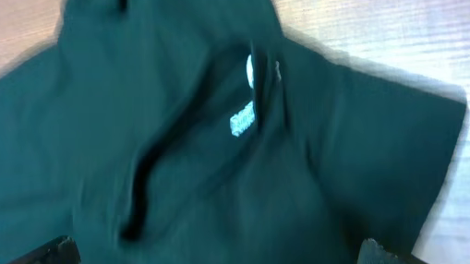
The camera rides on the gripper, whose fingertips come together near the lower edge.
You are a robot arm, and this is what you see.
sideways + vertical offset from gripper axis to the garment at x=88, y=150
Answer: 0.116 meters to the left and 0.044 meters down
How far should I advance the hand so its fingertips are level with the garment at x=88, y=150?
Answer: Approx. 0.165 meters
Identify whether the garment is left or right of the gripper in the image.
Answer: Left
